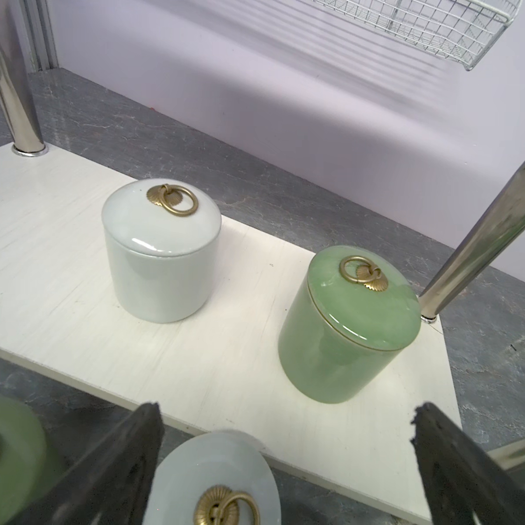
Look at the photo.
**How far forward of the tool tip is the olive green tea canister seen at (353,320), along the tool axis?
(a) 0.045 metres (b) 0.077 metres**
(b)

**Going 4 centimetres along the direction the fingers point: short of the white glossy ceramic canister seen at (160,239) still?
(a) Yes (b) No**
(a)

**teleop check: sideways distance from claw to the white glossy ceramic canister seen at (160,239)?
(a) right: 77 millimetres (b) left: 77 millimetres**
(b)

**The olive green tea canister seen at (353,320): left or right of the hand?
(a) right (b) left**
(a)

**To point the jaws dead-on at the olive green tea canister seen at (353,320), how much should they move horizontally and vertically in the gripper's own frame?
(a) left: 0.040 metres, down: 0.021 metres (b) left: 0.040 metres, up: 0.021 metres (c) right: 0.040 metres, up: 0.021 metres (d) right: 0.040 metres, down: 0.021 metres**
(d)

